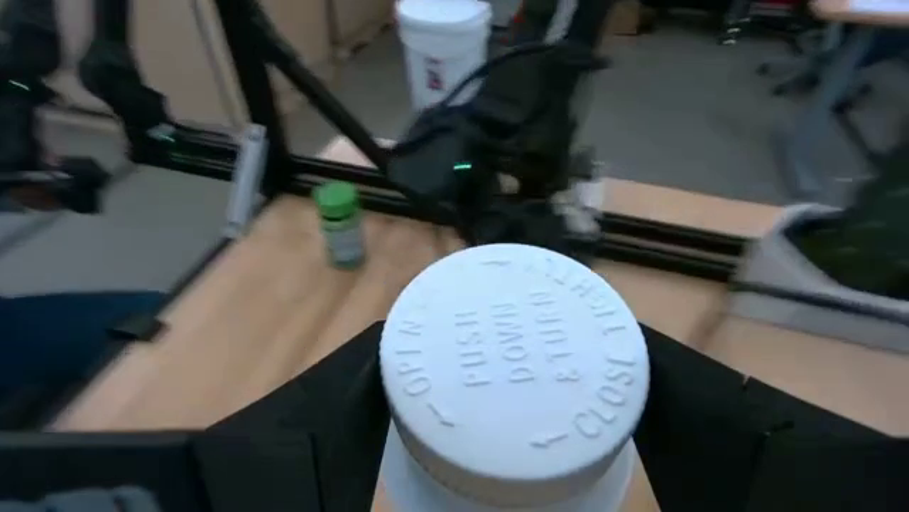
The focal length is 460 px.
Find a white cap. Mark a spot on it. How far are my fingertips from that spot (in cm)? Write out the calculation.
Where the fingertips would meet: pixel (500, 338), depth ~ 10.9 cm
White cap: pixel (516, 369), depth ~ 8.3 cm
Ahead = object depth - fingertip depth = 8.3 - 10.9 = -2.6 cm
Right of the fingertips ~ 0.0 cm
Down from the fingertips ~ 0.1 cm
Total distance = sqrt(ahead**2 + right**2 + down**2) = sqrt((-2.6)**2 + 0.0**2 + 0.1**2) = 2.6 cm
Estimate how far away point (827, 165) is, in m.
2.372
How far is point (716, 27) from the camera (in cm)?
396.1
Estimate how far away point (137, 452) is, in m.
0.035
